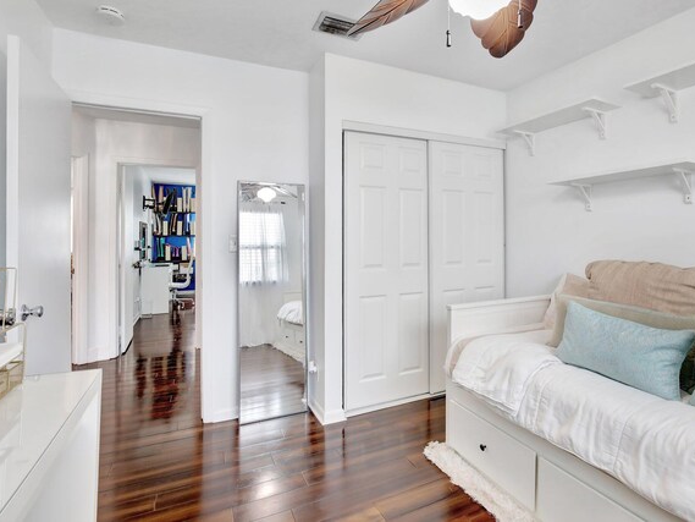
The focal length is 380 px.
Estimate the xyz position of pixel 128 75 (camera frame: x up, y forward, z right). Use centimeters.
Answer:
(117, 244, -138)

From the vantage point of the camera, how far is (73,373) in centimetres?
124

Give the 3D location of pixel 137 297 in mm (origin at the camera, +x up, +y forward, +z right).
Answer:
(-567, 5984, -3240)

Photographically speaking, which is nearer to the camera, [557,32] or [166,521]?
[166,521]

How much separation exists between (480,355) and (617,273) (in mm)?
890

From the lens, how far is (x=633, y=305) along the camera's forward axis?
187 cm

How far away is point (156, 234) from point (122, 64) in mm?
6461

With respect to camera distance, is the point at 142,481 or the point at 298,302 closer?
the point at 142,481

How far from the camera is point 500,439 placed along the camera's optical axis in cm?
183

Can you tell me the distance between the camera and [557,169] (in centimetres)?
279

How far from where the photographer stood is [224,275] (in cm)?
269

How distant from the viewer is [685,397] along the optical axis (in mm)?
1358

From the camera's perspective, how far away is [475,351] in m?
1.95

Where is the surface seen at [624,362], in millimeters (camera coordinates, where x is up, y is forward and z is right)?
(-395, 1448, 1081)

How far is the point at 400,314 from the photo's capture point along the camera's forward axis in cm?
285

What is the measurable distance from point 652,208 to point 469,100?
1.56 meters

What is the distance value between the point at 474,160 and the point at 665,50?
131cm

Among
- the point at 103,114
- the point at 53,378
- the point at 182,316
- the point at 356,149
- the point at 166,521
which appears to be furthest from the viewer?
the point at 182,316

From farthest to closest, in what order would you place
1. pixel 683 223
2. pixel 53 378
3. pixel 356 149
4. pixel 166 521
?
pixel 356 149 → pixel 683 223 → pixel 166 521 → pixel 53 378

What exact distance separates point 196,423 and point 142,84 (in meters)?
2.25

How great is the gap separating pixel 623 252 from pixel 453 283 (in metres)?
1.14

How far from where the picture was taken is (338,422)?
2.61 metres

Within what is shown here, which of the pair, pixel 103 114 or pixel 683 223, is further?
pixel 103 114
